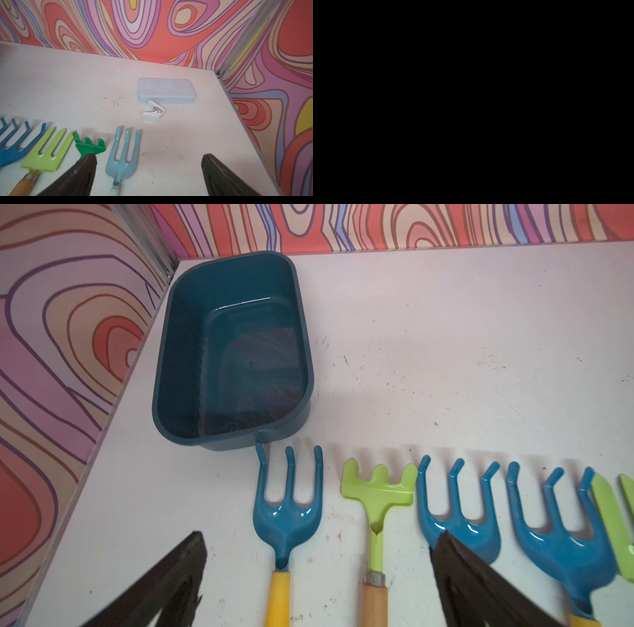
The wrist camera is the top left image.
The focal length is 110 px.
**Which way should I jog the tool to line it up with the pale blue rake near 123,157, left or right?**
Left

**How far is the flat white case near 166,89 beyond where the jaws currently end, along the gripper axis? Round it.**
Around 11 inches

**is the gripper right of the flat white case near 166,89**
No

**how far is the white clip near 153,113 in front of gripper along the direction its pointing
Round it.**
Around 8 inches

